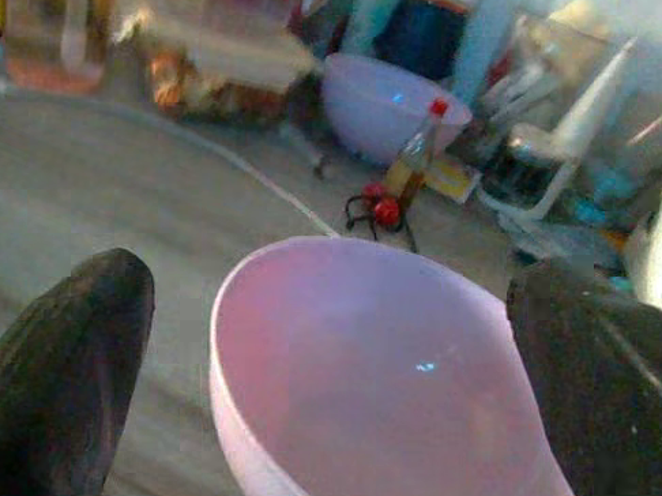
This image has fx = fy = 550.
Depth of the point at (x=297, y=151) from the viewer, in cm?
46.8cm
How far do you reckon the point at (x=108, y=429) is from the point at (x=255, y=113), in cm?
40.6cm
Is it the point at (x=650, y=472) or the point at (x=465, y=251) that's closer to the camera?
the point at (x=650, y=472)
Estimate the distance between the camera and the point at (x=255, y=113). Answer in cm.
45.8cm
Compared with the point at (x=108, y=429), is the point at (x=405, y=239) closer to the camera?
no
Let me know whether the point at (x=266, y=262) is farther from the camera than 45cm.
no
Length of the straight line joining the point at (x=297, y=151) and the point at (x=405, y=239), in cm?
12.8cm
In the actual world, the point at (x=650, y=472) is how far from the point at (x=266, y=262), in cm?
15.7cm
